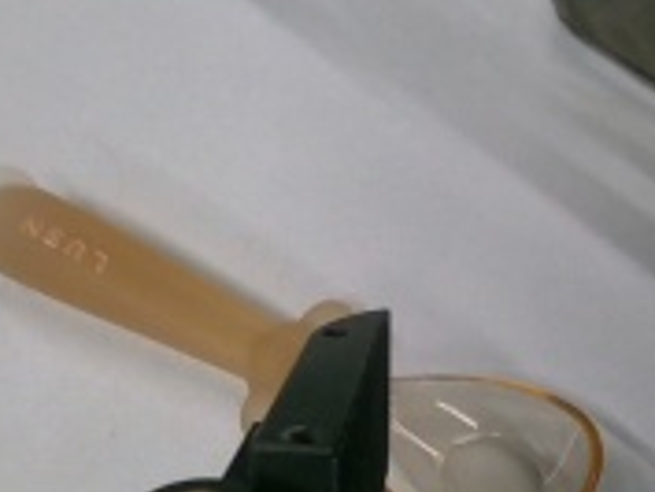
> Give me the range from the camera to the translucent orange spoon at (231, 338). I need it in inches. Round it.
The translucent orange spoon at (231, 338) sits about 6 in away.
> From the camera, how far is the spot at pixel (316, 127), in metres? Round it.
The camera is 0.17 m from the spot at pixel (316, 127).
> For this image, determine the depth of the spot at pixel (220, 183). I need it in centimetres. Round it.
The spot at pixel (220, 183) sits about 17 cm away.
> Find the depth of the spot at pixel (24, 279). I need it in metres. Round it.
Roughly 0.17 m.
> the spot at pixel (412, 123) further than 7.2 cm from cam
Yes.
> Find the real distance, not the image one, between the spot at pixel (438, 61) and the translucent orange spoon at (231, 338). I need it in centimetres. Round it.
My estimate is 7 cm.
